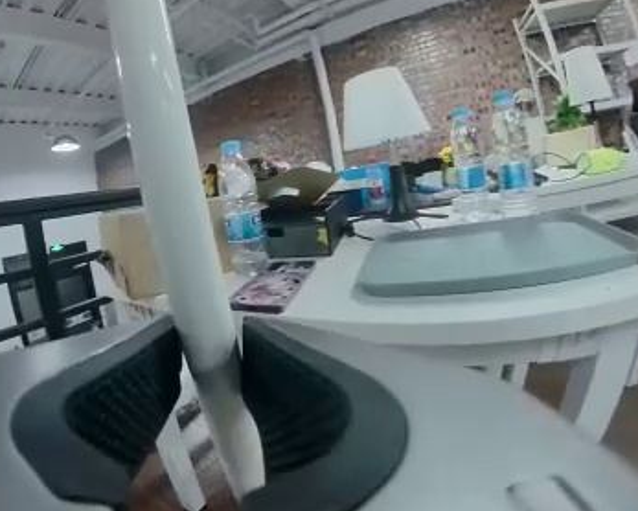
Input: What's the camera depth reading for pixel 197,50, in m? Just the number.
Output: 2.81
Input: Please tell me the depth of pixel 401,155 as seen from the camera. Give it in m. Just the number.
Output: 2.86
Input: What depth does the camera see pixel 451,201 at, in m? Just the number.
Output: 0.87
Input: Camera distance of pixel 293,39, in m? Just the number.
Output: 2.63
